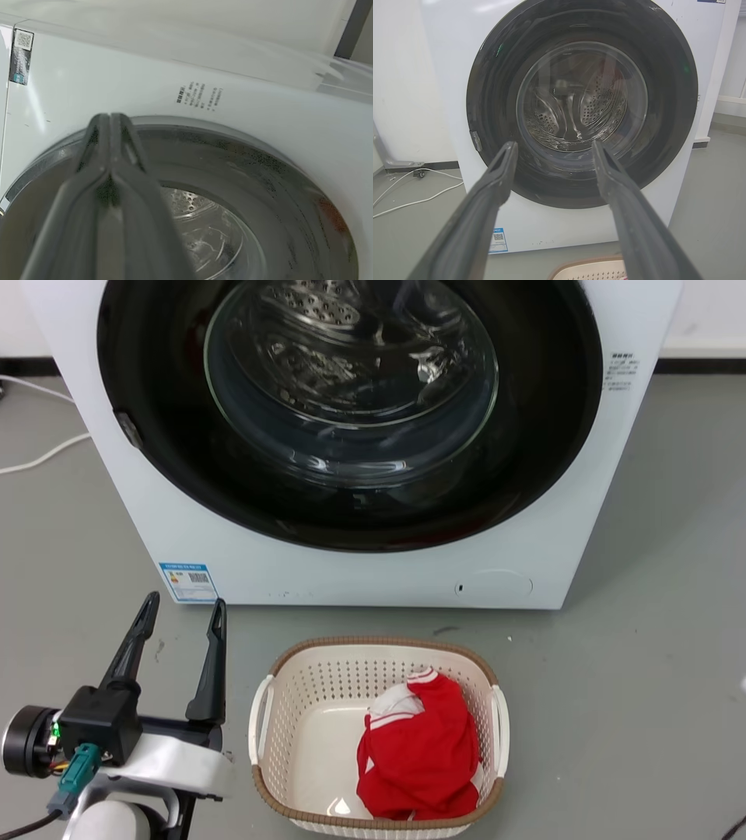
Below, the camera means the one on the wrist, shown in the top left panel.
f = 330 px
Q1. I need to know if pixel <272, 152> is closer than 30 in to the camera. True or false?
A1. True

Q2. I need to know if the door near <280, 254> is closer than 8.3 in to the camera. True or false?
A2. False

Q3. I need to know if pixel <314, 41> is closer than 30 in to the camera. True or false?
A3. False

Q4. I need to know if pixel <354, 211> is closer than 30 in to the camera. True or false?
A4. True

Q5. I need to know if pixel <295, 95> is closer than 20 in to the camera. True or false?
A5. True

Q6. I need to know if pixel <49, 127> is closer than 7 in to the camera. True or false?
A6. False

